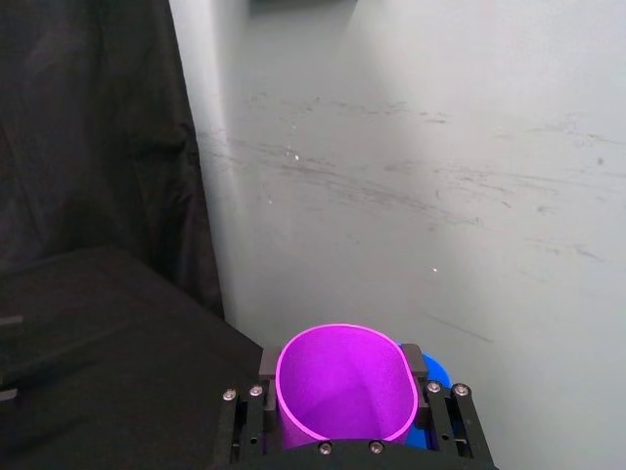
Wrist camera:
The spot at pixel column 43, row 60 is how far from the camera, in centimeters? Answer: Close to 65.6 cm.
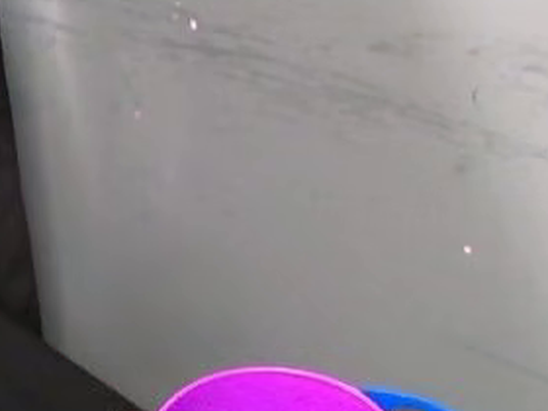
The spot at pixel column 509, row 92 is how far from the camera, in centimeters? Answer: Close to 60.0 cm.
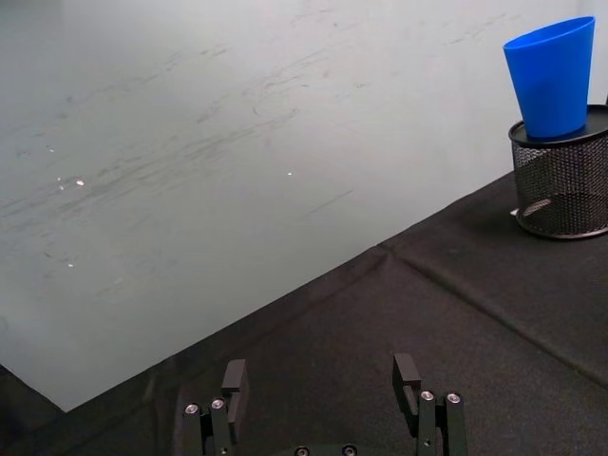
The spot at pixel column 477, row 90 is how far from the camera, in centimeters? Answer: Close to 80.0 cm.
